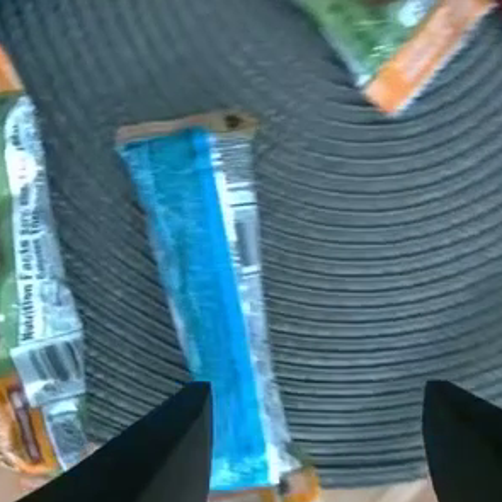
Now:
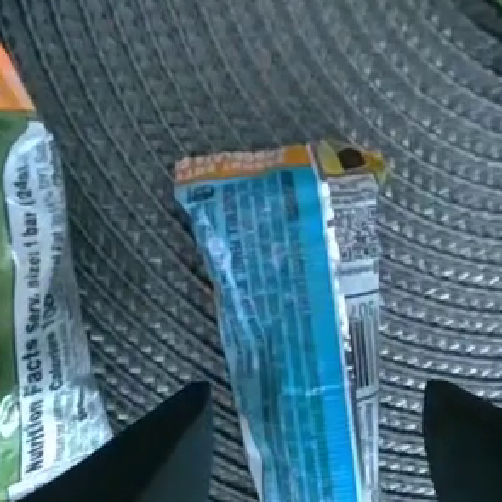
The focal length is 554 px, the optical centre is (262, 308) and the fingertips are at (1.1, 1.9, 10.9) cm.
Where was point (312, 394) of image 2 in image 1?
[210, 270]
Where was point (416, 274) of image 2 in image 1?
[286, 201]
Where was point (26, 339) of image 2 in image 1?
[20, 239]
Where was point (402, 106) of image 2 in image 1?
[267, 87]
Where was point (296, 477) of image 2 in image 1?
[204, 327]
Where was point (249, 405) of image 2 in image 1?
[173, 287]
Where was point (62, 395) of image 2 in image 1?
[45, 284]
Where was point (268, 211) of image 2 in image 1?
[177, 154]
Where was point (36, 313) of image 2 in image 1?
[26, 223]
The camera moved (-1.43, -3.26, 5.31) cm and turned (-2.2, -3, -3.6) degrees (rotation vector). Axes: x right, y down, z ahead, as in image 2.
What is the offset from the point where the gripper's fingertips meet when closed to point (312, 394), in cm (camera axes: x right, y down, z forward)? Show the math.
In image 1: (210, 270)
Lens distortion: small
With the camera's turn undone = (210, 270) rotated by (2.2, 3, 3.6) degrees = (242, 246)
Shift in y = 246 - 394 = -148 px
Pixels from centre = 246 - 308 = -62 px
Depth = (focal length · move down - pixels from centre · move ahead) / shift = (554 · (-3.26) - (-62) · 5.31) / (-148) = (-1806.04 - (-329.22)) / (-148) = -1476.82 / (-148) = 10.0 cm
Right of the camera = (x - centre x) · depth / focal length = (312 - 262) · 10.0 / 554 = 0.9 cm
Down from the camera = (y - centre y) · depth / focal length = (394 - 308) · 10.0 / 554 = 1.6 cm
From the fingertips = (right, down, depth) - fingertips = (0.9, 1.6, 10.0) - (1.1, 1.9, 10.9) = (-0.2, -0.3, -0.9) cm
Between the fingers? yes
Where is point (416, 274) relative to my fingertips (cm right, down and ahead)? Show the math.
In image 1: (286, 201)
Lens distortion: small
With the camera's turn undone = (286, 201) rotated by (2.2, 3, 3.6) degrees = (323, 181)
Shift in x = 323 - 416 = -93 px
Pixels from centre = 323 - 262 = 61 px
Depth = (focal length · move right - pixels from centre · move ahead) / shift = (554 · (-1.43) - 61 · 5.31) / (-93) = (-792.22 - 323.91) / (-93) = -1116.13 / (-93) = 12.0 cm
Right of the camera = (x - centre x) · depth / focal length = (416 - 262) · 12.0 / 554 = 3.3 cm
Down from the camera = (y - centre y) · depth / focal length = (274 - 308) · 12.0 / 554 = -0.7 cm
From the fingertips = (right, down, depth) - fingertips = (3.3, -0.7, 12.0) - (1.1, 1.9, 10.9) = (2.2, -2.6, 1.1) cm
Between the fingers? no
